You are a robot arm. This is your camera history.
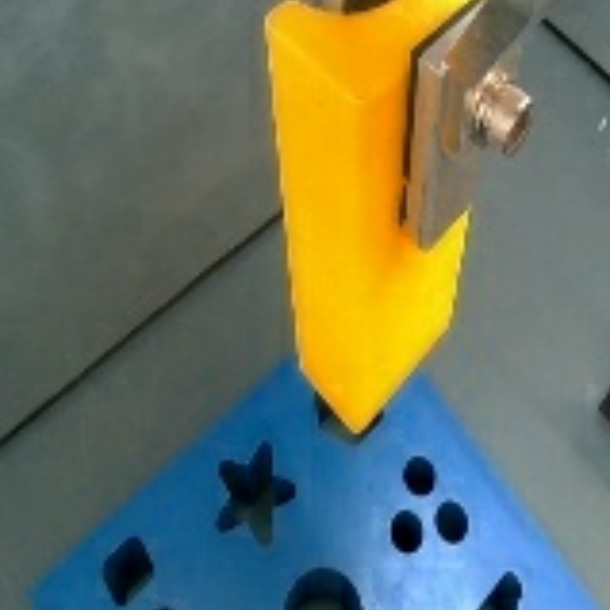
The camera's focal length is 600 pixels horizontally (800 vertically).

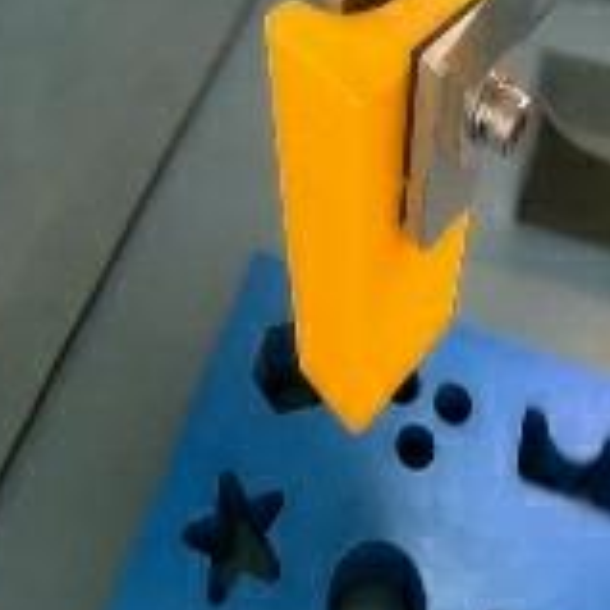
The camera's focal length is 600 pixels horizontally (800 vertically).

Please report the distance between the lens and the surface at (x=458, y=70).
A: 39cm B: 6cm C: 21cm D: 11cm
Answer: D
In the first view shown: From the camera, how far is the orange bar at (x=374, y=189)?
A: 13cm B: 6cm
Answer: A
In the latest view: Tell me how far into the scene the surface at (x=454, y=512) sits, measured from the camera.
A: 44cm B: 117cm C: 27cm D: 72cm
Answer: C
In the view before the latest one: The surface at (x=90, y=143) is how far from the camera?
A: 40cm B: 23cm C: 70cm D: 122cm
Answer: A
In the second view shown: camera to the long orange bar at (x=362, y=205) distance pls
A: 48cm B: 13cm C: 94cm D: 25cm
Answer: B
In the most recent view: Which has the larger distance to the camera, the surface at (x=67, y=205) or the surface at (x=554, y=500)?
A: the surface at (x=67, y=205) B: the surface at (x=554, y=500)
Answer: A
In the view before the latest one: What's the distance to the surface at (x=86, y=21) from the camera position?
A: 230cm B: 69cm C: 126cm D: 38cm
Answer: D
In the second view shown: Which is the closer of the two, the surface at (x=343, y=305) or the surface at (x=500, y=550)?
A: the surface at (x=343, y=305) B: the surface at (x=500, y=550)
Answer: A
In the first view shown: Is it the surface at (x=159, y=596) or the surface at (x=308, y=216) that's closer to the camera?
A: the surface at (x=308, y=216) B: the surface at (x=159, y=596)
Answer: A
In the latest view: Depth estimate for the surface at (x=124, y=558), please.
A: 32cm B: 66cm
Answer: A
